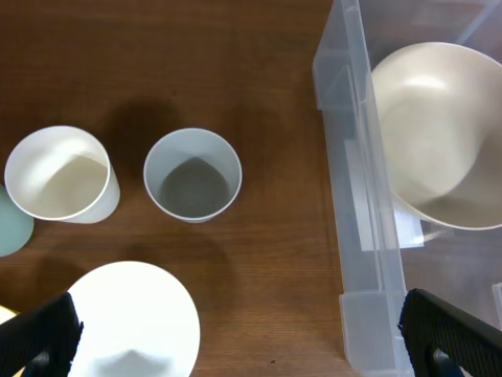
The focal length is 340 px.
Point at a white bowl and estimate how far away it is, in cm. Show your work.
Position in the image: (466, 139)
Edges: (450, 44), (482, 228)
Size in the image = √((482 - 450)² + (228 - 44)²) = 187 px
Real size ≈ 19.7 cm
Distance from the camera = focal length × real size / size in the image = 340 × 19.7 / 187 = 35.8 cm
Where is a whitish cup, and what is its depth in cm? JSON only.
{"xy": [62, 186], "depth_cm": 32.6}
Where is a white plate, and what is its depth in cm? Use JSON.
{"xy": [134, 304], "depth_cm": 31.0}
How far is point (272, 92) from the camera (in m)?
0.394
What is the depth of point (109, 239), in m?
0.333
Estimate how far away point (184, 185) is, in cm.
35.4
